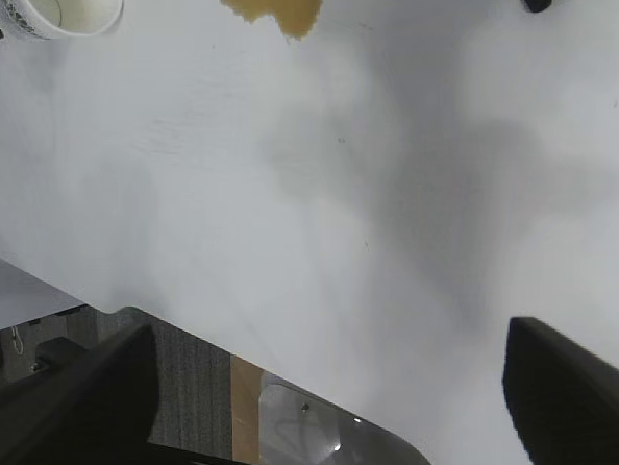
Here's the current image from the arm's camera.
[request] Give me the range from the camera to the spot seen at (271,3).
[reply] Around 36.1 centimetres.
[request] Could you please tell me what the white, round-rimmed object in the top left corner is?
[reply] A white cup
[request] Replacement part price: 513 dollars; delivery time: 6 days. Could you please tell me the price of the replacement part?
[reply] The replacement part costs 513 dollars.
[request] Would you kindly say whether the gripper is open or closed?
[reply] The gripper is open.
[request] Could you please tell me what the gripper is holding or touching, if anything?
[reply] The gripper does not appear to be holding or touching anything.
